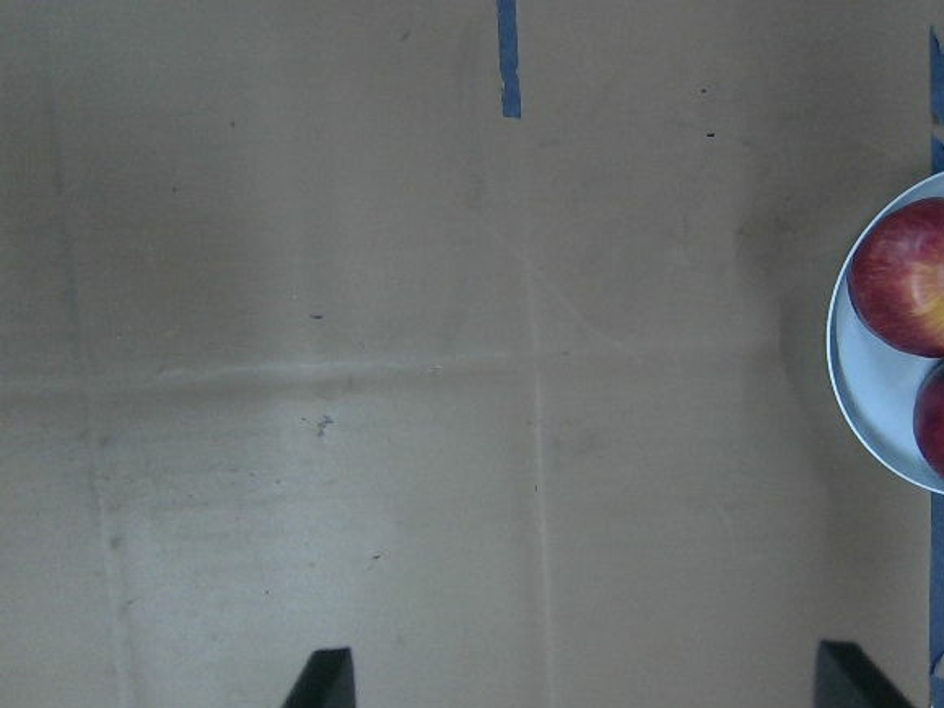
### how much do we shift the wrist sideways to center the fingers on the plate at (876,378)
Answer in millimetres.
right: 182

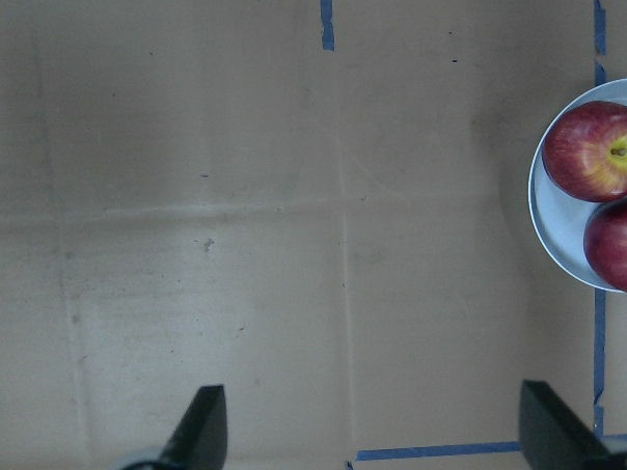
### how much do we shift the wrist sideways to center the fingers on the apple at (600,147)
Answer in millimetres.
right: 183

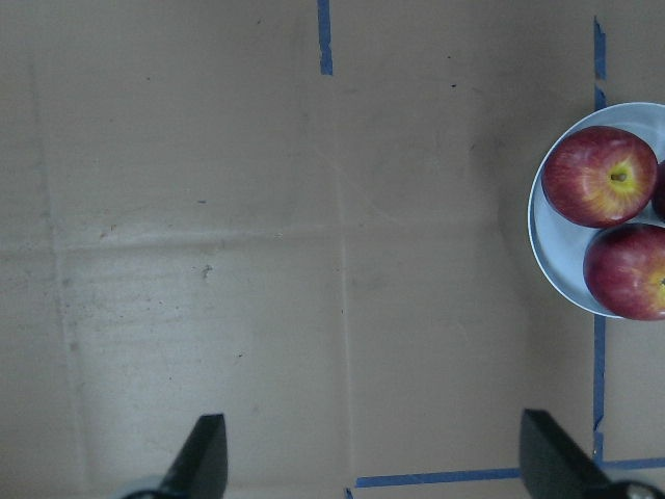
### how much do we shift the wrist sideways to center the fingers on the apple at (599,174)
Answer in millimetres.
right: 180

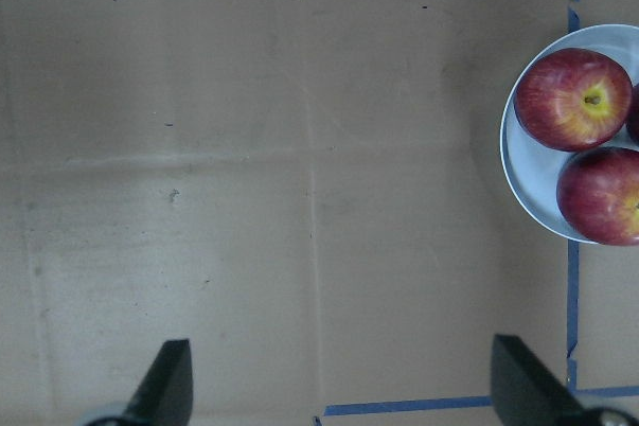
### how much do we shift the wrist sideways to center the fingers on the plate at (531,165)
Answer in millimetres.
right: 183

